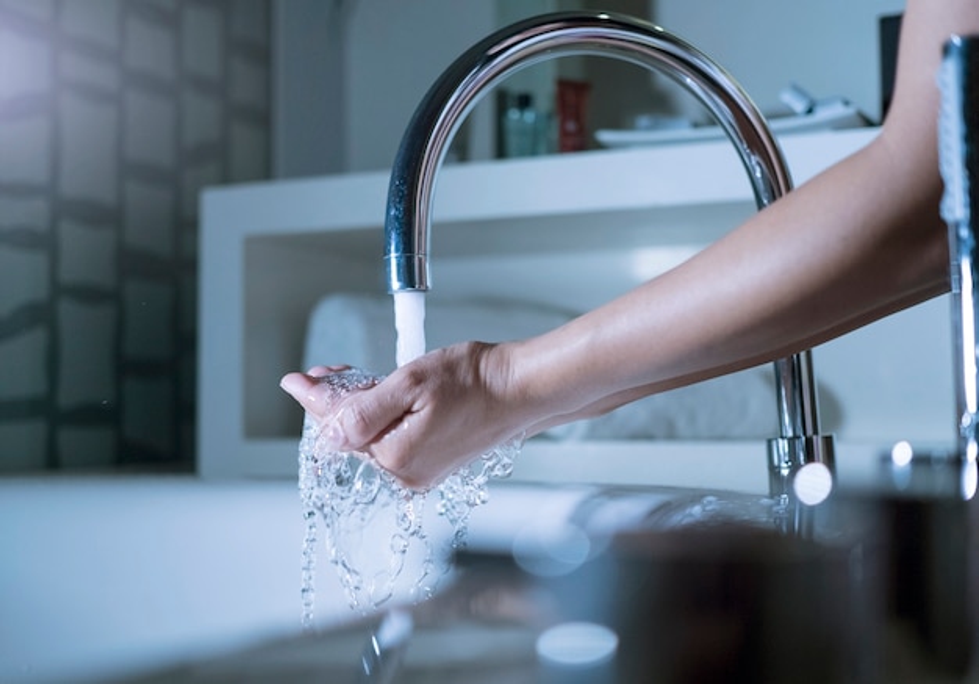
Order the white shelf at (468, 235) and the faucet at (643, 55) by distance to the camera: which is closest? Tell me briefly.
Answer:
The faucet is closer to the camera.
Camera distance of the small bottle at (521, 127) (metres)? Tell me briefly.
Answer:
I'd say 1.72 metres.
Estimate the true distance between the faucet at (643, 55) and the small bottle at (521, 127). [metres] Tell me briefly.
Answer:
The distance is about 0.73 metres.
